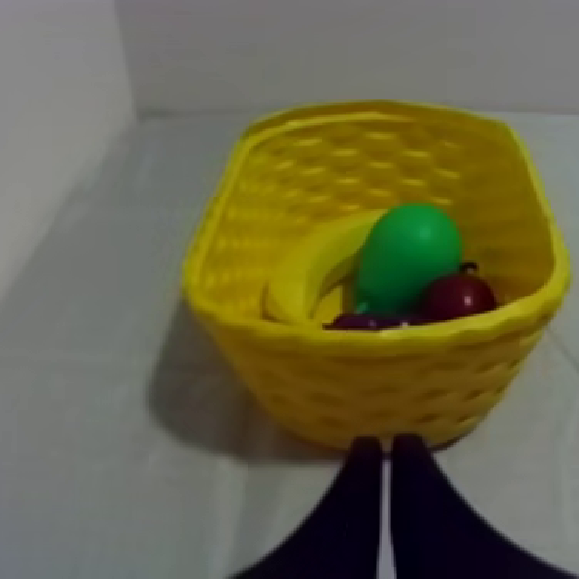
Prompt: Please work out how wide the yellow basket is. No need to be exact. Reply in plain English.
Response: It's about 18 centimetres across.

Prompt: depth from camera for the yellow basket
No need to be exact. Reply in plain English.
Response: 24 centimetres.

Prompt: Need the farther of the small red fruit and the banana from the camera. Reply in plain English.
Response: That's the banana.

Prompt: Compute the depth of the green pear in camera coordinates. No need to be exact. Reply in plain English.
Response: It's 36 centimetres away.

